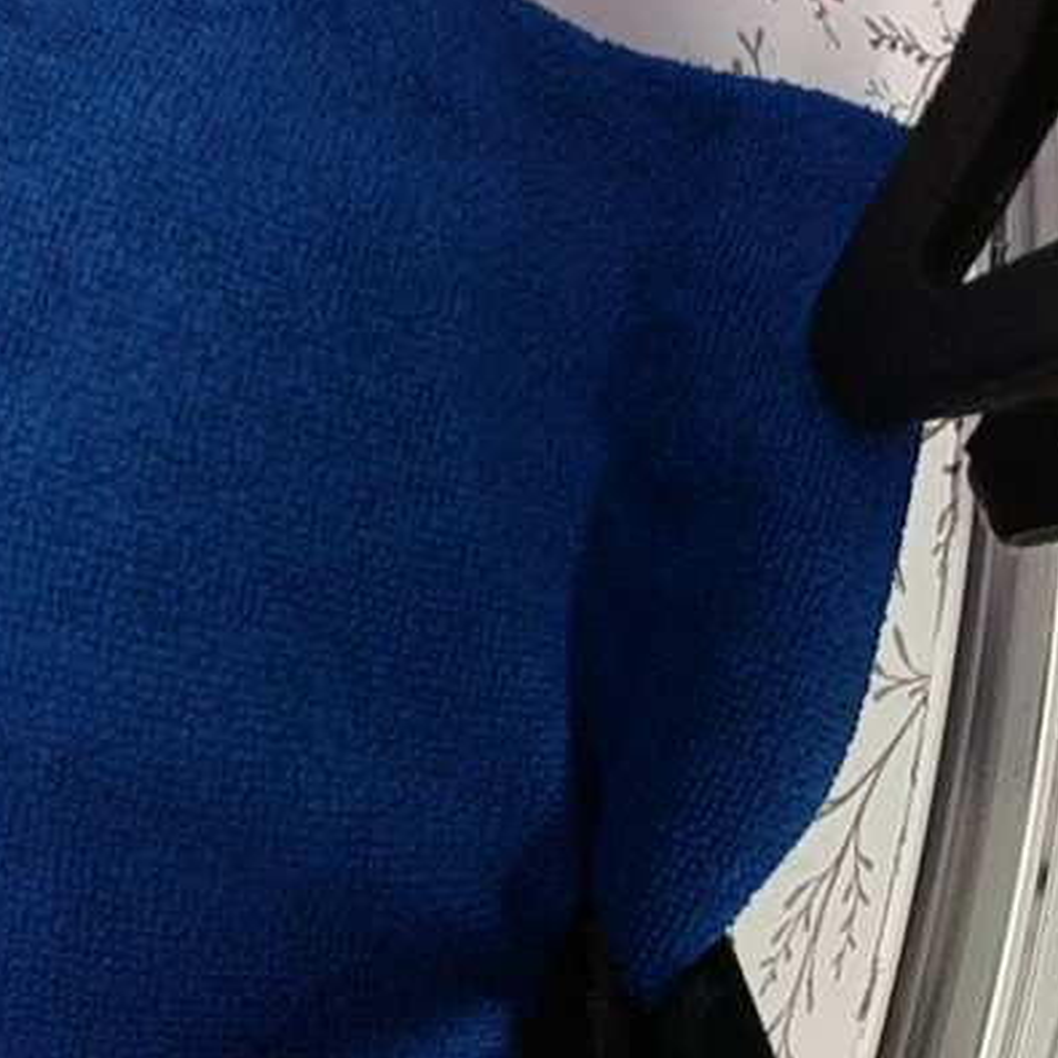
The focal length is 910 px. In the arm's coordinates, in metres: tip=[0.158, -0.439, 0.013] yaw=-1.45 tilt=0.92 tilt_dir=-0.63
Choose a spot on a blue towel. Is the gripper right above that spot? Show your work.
Blue towel: at (344, 531)
Where the gripper would land: (619, 943)
Error right in the picture ≈ -0.035 m
Error up in the picture ≈ 0.046 m
Picture right, in the arm's axes = (cos(yaw), sin(yaw)) = (cos(-1.45), sin(-1.45)) = (0.121, -0.993)
Picture up, in the arm's axes = (-sin(yaw), cos(yaw)) = (0.993, 0.121)
Move = error right · picture right + error up · picture up = -0.035 · (0.121, -0.993) + 0.046 · (0.993, 0.121) = (0.041, 0.040) m
New position = tip + move = (0.158, -0.439) + (0.041, 0.040) = (0.199, -0.399) m
Distance to move = √(0.041² + 0.040²) = 0.057 m
Lined up (within 0.02 m)? 0.057 ≥ 0.02, so no
